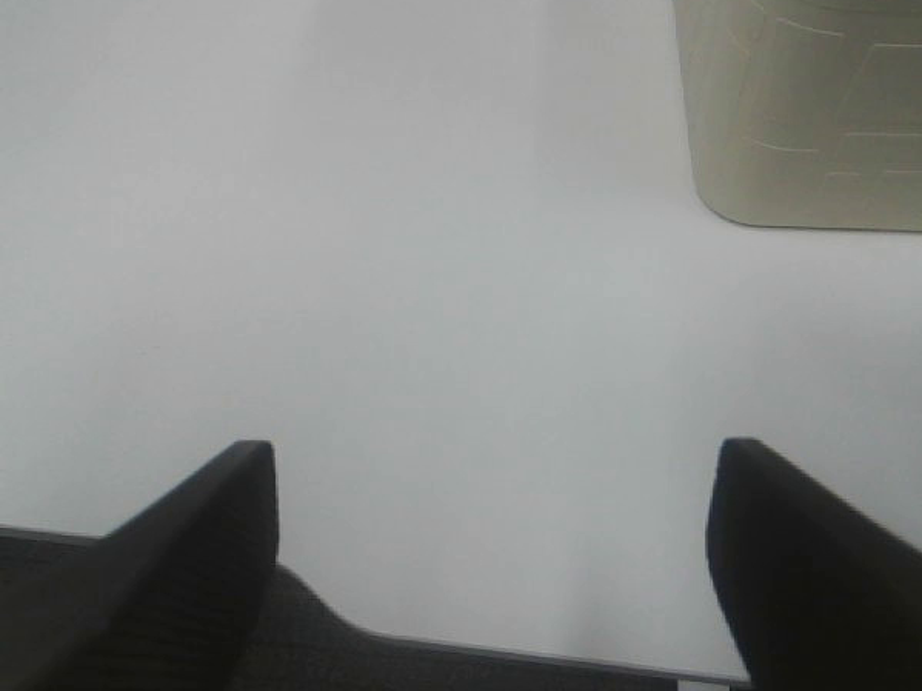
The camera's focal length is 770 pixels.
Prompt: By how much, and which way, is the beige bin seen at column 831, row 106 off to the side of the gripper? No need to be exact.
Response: 6 in right

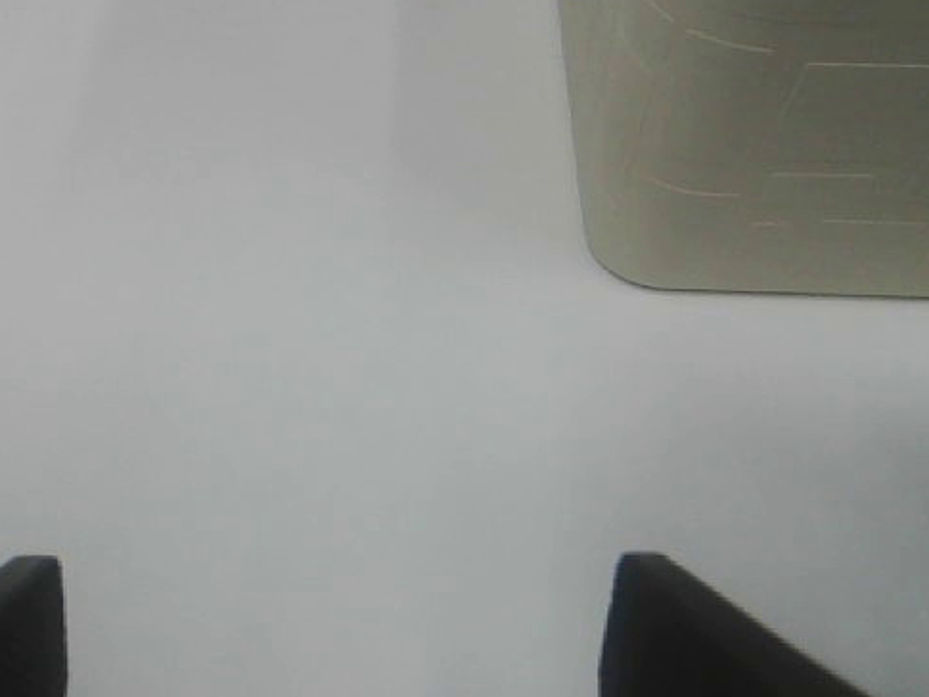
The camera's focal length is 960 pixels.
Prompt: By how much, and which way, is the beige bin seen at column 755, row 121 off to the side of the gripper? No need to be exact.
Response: 6 in right

